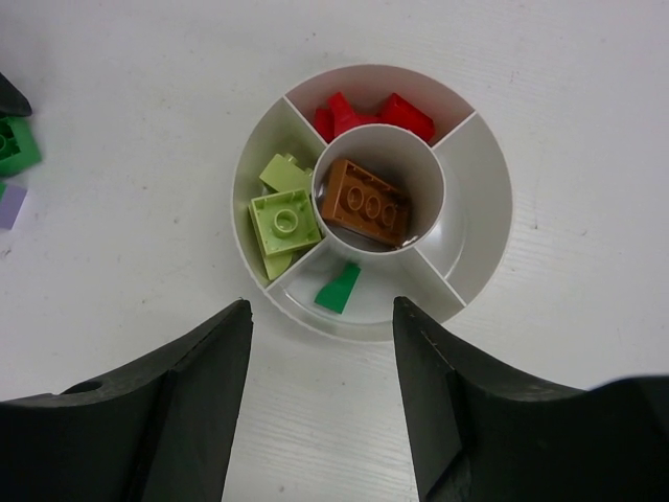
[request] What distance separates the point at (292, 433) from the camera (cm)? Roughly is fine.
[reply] 30 cm
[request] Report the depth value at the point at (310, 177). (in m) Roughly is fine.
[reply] 0.25 m
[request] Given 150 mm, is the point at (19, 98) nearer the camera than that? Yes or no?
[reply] no
